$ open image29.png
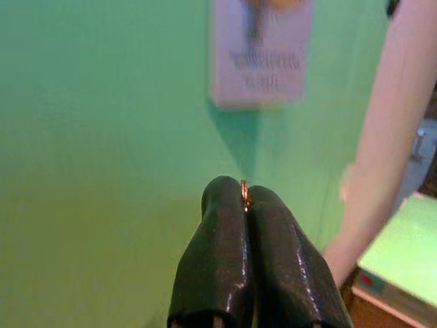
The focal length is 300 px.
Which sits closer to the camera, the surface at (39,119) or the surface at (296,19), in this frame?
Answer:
surface at (39,119)
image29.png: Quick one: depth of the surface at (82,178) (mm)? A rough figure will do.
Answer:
99
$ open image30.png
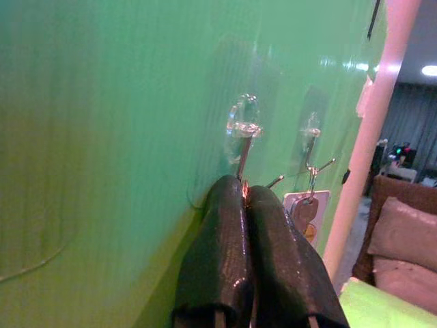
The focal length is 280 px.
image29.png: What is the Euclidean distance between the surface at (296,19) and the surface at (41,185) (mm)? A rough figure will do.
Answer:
128
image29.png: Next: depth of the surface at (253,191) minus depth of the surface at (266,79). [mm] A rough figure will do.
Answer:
-53
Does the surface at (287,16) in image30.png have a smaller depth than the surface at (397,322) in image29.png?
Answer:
yes
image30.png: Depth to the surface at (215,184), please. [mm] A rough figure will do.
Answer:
104
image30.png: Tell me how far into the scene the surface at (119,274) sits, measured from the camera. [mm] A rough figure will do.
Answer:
81
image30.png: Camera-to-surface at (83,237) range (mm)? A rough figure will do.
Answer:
70
